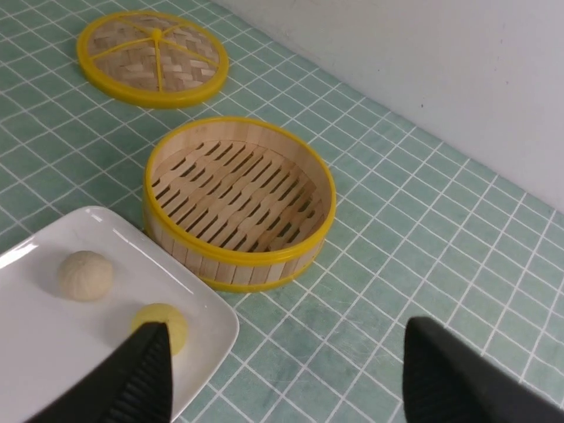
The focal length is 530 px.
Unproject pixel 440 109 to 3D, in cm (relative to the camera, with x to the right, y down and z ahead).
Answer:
(24.8, -15.9, 84.8)

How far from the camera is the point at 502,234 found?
2.477 ft

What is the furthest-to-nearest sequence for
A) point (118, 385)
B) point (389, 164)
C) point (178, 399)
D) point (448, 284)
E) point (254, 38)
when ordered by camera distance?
point (254, 38) > point (389, 164) > point (448, 284) > point (178, 399) > point (118, 385)

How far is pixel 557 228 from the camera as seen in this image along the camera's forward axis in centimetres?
79.0

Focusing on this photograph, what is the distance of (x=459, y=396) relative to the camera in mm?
90

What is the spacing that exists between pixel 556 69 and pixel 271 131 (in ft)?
1.25

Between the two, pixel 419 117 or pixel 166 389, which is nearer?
pixel 166 389

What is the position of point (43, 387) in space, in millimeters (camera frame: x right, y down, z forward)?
(-213, 157, 469)

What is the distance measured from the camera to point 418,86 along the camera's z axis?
84.8 centimetres

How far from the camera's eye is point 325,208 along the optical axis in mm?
628

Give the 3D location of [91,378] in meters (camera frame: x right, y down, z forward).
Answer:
(-0.032, 0.028, 0.089)

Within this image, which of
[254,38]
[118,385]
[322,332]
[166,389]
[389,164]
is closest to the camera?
[118,385]

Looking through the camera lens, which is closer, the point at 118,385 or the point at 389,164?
the point at 118,385

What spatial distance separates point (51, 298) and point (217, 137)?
287 mm

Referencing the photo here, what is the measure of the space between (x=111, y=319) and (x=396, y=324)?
1.026 ft

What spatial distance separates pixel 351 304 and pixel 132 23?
54.7 centimetres

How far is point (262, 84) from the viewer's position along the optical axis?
86.1 cm

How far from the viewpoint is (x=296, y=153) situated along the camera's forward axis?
0.69 meters

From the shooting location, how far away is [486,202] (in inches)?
31.22

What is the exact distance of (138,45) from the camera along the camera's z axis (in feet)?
2.61

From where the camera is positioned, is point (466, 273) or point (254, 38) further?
point (254, 38)

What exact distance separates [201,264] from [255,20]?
1.870 ft

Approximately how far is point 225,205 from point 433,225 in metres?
0.29
